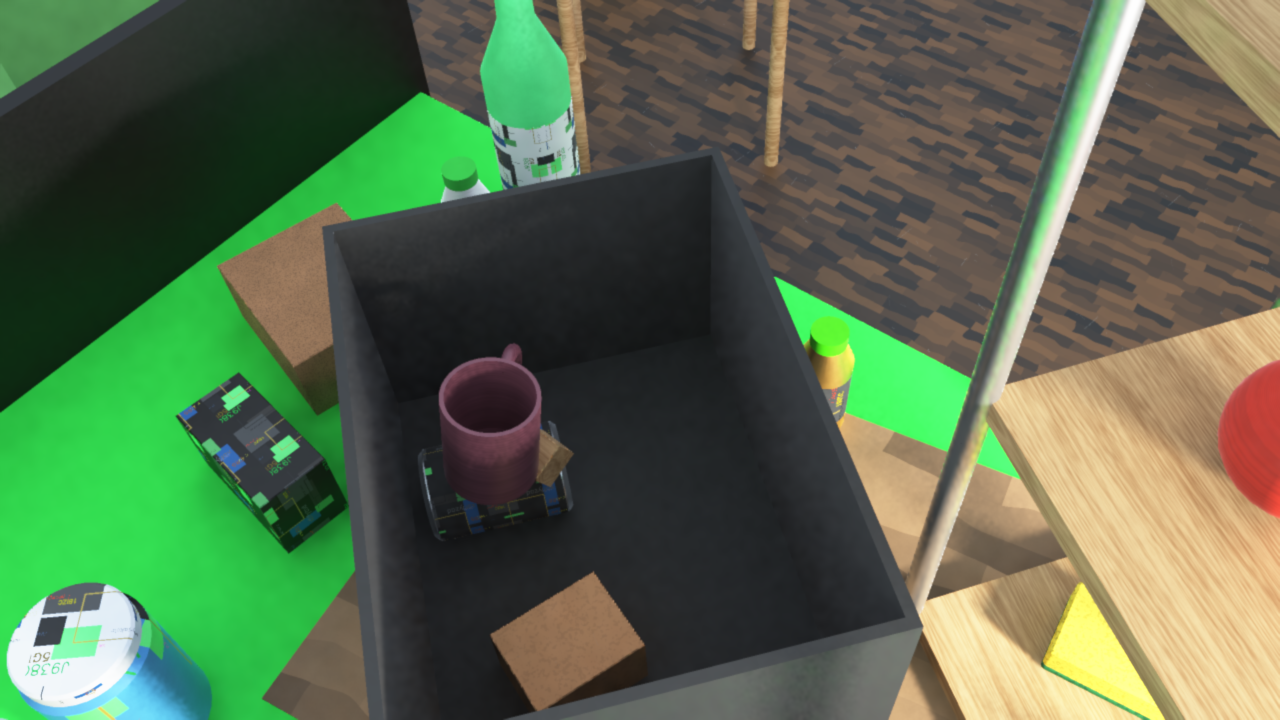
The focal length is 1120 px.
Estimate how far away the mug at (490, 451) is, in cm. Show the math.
Real span ≈ 10.2 cm
Edges: (490, 358), (490, 504)
Span in the image = 504 - 358 = 146 px
Depth = focal length × real span / span in the image = 1120 × 10.2 / 146 = 78.2 cm
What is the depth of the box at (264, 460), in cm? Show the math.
Real span ≈ 14.3 cm
Edges: (205, 395), (324, 525)
Span in the image = √((324 - 205)² + (525 - 395)²) = 176 px
Depth = focal length × real span / span in the image = 1120 × 14.3 / 176 = 91.0 cm
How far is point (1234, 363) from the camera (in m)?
0.616
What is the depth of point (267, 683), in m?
0.836
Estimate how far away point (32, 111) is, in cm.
89.0
